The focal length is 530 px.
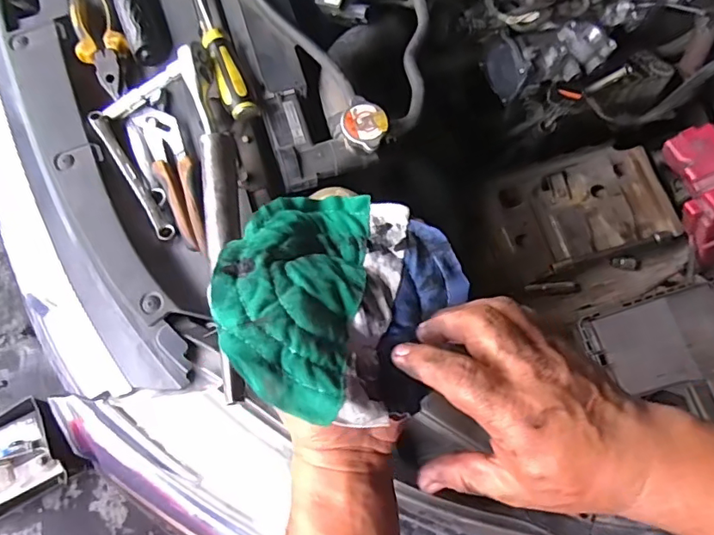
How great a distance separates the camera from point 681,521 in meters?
0.264

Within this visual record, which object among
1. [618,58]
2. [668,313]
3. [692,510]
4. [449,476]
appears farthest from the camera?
[618,58]

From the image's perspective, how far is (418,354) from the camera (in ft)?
0.971

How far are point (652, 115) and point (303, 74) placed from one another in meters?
0.489

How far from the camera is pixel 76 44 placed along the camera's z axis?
0.575 meters

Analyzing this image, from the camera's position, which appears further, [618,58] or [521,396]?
[618,58]

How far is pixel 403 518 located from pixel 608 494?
7.93 inches

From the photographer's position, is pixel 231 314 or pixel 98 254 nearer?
pixel 231 314

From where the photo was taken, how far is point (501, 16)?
66.7cm

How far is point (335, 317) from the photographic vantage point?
0.332 metres

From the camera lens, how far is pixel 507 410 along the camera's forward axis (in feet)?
0.902

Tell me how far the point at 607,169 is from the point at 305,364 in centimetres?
60.4

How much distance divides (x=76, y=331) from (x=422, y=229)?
0.355 meters

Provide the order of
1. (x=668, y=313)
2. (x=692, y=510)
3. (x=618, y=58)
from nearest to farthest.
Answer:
(x=692, y=510) → (x=668, y=313) → (x=618, y=58)

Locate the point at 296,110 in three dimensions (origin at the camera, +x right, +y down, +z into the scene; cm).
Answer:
(-6.2, -15.9, 53.8)

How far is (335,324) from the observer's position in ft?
1.082

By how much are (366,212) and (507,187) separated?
15.32 inches

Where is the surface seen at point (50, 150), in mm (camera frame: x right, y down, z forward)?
(-316, -120, 542)

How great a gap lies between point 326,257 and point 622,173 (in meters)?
0.561

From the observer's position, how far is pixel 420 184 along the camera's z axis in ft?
2.204

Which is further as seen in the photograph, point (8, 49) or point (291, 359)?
point (8, 49)

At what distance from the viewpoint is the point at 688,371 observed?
1.468 ft

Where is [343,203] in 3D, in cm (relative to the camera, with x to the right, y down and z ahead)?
(-1.0, -4.9, 40.5)
